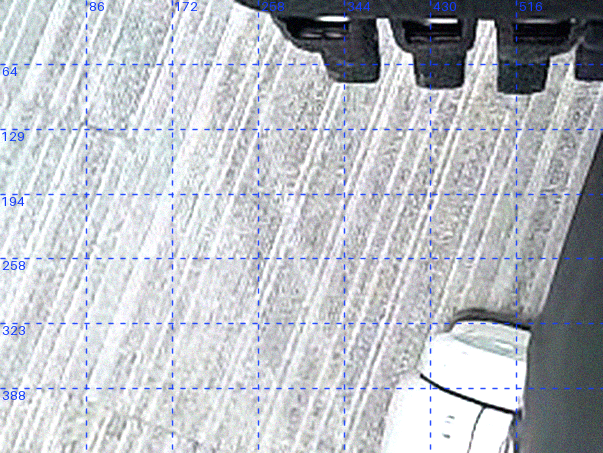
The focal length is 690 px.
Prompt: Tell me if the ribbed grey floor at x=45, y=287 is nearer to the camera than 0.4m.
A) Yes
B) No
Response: B)

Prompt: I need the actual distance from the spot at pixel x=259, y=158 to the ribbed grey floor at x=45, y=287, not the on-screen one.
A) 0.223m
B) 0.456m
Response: A)

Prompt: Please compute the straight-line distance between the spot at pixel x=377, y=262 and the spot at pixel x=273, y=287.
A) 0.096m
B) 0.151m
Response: A)

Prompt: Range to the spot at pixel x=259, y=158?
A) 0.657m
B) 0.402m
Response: A)

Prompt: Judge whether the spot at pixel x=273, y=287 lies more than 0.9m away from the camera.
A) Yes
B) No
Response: B)

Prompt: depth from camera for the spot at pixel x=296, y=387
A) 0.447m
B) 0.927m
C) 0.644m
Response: C)

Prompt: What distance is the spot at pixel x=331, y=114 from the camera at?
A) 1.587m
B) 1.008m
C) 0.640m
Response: C)

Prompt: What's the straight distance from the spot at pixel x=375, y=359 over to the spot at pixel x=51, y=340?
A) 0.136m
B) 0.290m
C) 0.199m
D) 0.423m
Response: B)

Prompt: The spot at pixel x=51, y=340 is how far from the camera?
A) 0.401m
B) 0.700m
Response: B)

